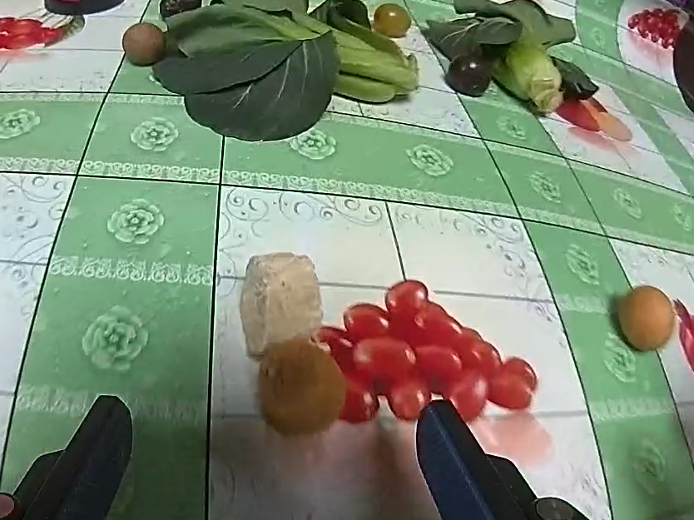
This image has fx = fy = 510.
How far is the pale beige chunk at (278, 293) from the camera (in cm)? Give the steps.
Real size ~ 2.6 cm
Edges: (271, 253), (287, 340)
Size in the image = sqrt((287 - 271)**2 + (340 - 253)**2) = 88 px
Distance from the camera = focal length * real size / size in the image = 510 * 2.6 / 88 = 15.1 cm
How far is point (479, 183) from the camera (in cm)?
22.7
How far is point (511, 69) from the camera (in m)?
0.28
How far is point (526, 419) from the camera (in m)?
0.15
